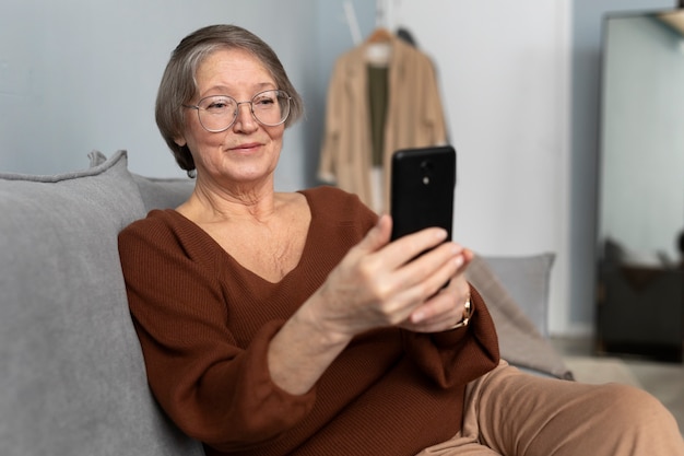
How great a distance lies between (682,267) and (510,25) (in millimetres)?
1506

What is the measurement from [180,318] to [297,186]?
305cm

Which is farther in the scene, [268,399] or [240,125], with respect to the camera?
[240,125]

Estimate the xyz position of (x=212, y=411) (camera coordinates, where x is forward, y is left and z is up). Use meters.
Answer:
(1.02, 0.16, -0.23)

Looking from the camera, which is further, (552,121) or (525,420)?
(552,121)

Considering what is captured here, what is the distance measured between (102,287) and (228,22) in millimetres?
1953

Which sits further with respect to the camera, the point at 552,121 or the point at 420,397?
the point at 552,121

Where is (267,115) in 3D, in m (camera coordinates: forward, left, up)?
(1.42, 0.13, 0.20)

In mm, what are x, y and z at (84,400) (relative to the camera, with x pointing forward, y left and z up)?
(894, 282, -189)

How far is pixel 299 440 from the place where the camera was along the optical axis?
1192mm

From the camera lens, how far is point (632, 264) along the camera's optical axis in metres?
3.76

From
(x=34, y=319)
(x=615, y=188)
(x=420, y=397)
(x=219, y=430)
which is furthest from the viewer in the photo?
(x=615, y=188)

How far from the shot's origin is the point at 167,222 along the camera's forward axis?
1258 millimetres

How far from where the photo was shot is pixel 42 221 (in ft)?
2.97

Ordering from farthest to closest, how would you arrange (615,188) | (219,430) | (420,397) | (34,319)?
(615,188) > (420,397) > (219,430) > (34,319)

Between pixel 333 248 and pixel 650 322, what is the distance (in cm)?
278

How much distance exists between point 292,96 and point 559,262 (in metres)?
3.08

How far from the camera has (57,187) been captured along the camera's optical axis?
1068 mm

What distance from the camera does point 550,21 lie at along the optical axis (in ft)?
13.8

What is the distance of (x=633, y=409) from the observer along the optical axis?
1.13 metres

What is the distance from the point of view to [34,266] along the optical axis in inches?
33.5

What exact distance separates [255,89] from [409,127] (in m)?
2.65

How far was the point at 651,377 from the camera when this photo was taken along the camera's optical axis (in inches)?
136
